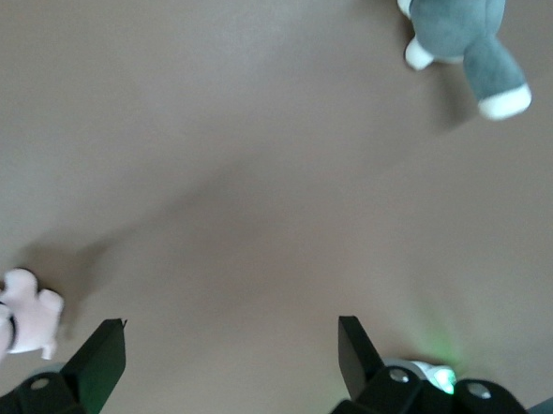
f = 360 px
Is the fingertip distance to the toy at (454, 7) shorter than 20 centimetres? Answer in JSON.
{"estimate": false}
